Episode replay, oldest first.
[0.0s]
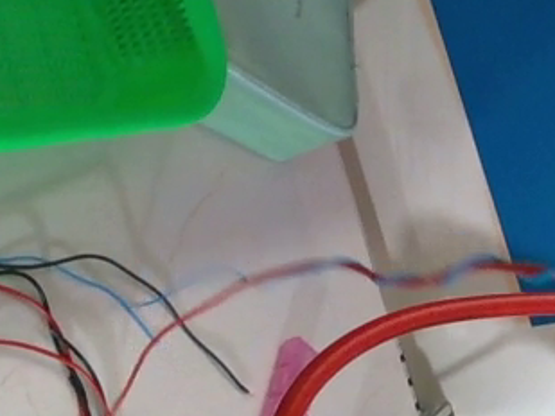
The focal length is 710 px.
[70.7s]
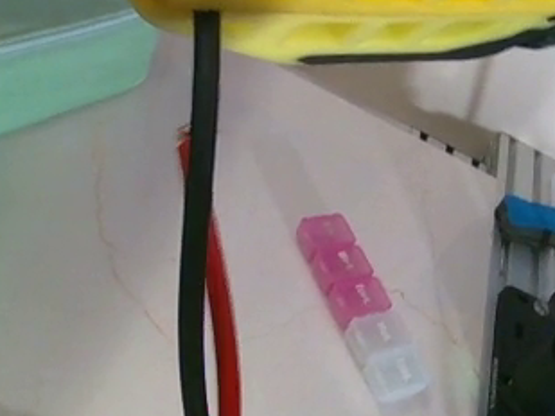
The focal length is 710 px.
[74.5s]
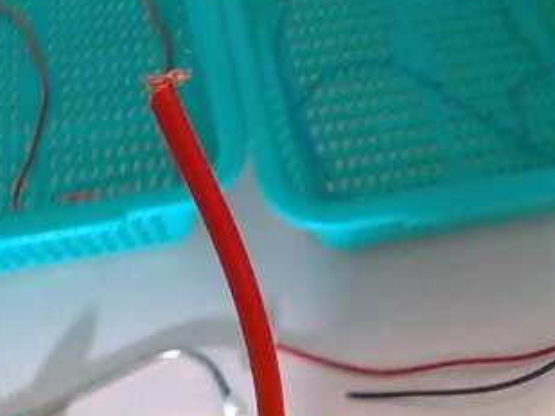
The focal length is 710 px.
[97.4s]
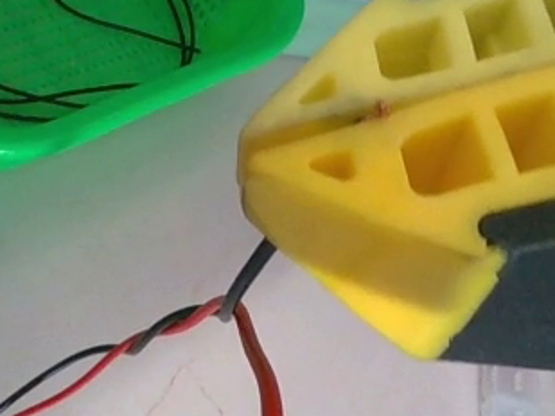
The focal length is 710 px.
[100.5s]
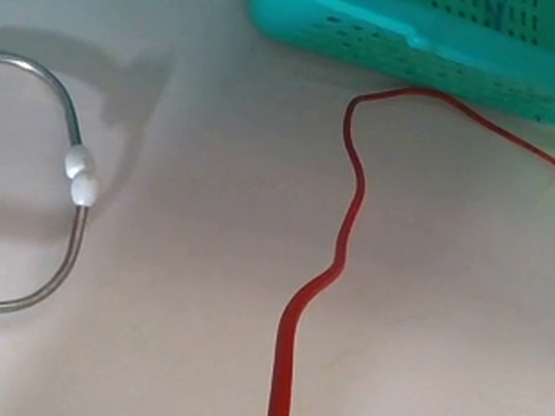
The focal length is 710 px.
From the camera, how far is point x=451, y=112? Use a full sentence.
The image puts point x=451, y=112 at a depth of 384mm.
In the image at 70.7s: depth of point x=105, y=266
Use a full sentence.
The depth of point x=105, y=266 is 458mm.
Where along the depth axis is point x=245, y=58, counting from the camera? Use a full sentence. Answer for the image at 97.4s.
Point x=245, y=58 sits 414mm from the camera.
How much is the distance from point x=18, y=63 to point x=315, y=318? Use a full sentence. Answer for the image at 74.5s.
The direct distance between point x=18, y=63 and point x=315, y=318 works out to 288mm.
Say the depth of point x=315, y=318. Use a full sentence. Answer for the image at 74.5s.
Seen from the camera, point x=315, y=318 lies at a depth of 410mm.
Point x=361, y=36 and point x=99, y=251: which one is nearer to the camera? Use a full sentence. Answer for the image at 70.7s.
Of point x=99, y=251 and point x=361, y=36, the one nearer the lens is point x=361, y=36.
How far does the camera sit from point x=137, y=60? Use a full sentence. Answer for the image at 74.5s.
In camera coordinates, point x=137, y=60 has a depth of 509mm.
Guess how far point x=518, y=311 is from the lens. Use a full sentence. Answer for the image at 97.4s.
The estimated depth of point x=518, y=311 from the camera is 97mm.
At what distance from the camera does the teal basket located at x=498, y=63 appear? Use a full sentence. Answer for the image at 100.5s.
The teal basket located at x=498, y=63 lies at roughly 262mm from the camera.
